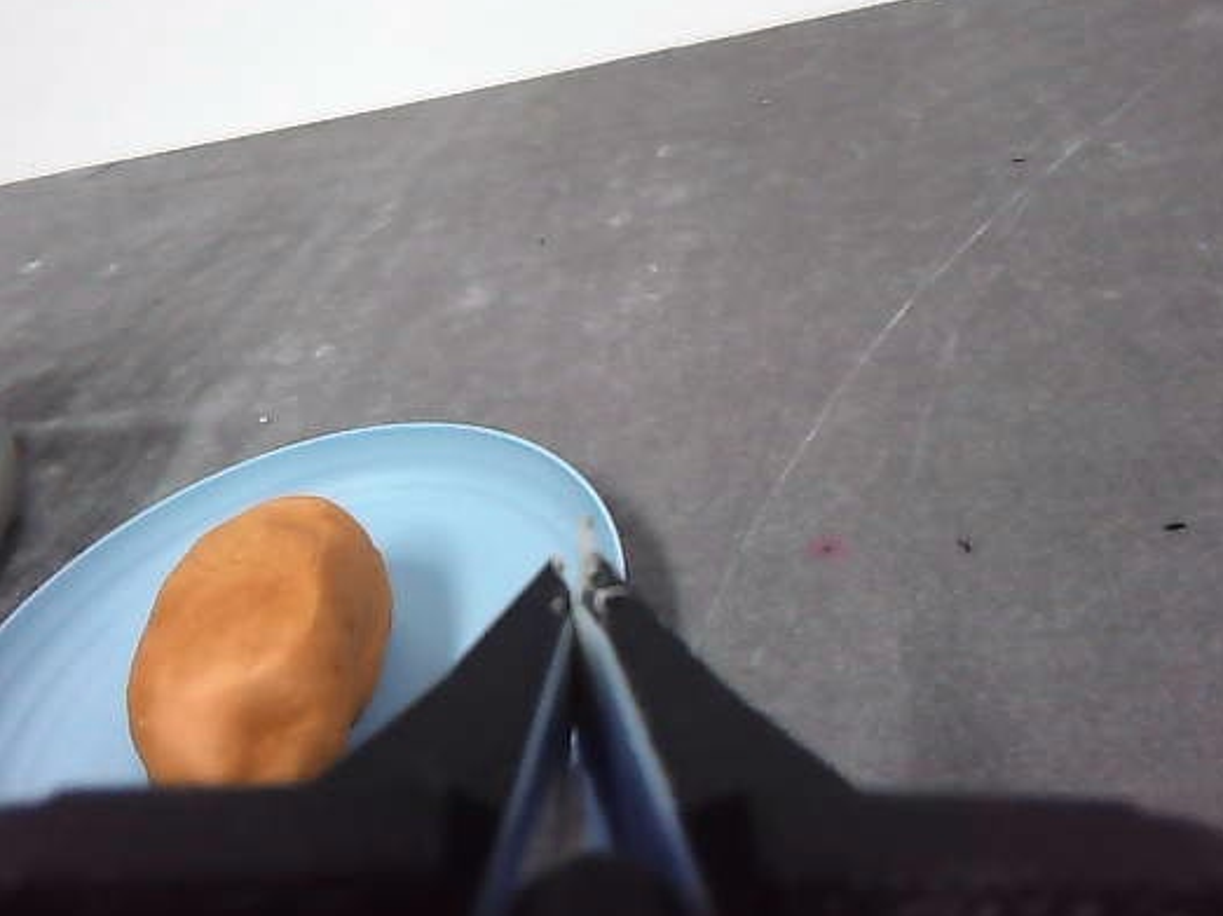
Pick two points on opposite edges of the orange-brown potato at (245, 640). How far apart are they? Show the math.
Actual span: about 6.1 cm
Edges: (141, 640), (385, 640)
Apparent span = 385 - 141 = 244 px
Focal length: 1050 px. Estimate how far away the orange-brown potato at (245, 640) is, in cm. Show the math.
Distance = focal length * actual span / apparent span = 1050 * 6.1 / 244 = 26.2 cm
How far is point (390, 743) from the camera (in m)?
0.085
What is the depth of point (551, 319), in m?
0.459
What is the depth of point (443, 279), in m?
0.522
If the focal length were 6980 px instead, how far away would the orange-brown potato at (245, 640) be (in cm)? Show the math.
Distance = focal length * actual span / apparent span = 6980 * 6.1 / 244 = 174.5 cm
